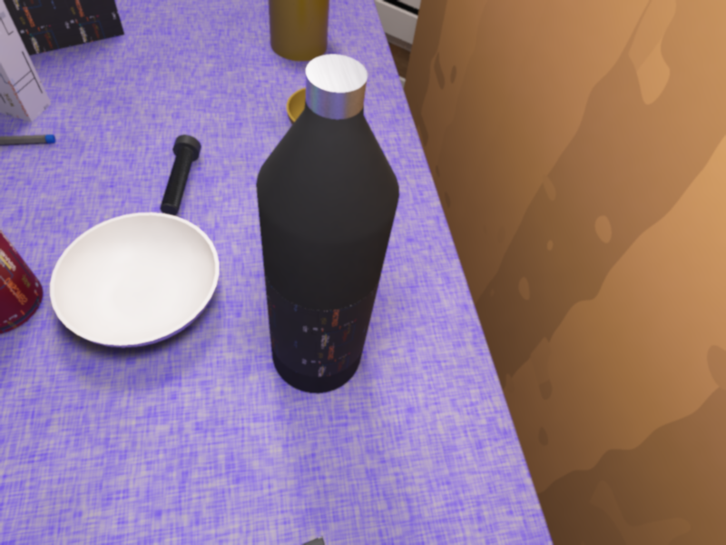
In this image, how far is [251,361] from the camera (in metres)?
0.494

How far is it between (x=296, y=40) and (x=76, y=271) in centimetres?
44.9

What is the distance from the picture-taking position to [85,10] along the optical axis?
70.8cm

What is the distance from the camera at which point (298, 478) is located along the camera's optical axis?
17.27 inches

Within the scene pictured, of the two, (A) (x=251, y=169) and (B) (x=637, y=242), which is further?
(A) (x=251, y=169)

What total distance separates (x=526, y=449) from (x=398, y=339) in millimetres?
390

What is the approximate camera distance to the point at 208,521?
41.3 centimetres

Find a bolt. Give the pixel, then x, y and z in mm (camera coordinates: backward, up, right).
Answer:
(180, 173), at (-588, 113, -209)

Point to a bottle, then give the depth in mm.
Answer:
(325, 229), 288 mm

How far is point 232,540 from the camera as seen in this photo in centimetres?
40.7

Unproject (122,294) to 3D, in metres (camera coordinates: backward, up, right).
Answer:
(-0.515, -0.022, -0.240)

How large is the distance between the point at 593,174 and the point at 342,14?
51.6cm

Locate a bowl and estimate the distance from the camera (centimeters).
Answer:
[134,280], 52.6 centimeters

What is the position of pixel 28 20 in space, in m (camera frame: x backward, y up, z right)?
(-0.679, 0.333, -0.442)

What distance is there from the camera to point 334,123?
10.16 inches

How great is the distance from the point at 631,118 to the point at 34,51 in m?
0.762

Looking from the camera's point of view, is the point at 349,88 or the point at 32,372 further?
the point at 32,372

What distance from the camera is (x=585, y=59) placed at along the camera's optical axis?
0.571m

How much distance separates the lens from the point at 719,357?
1.411 ft
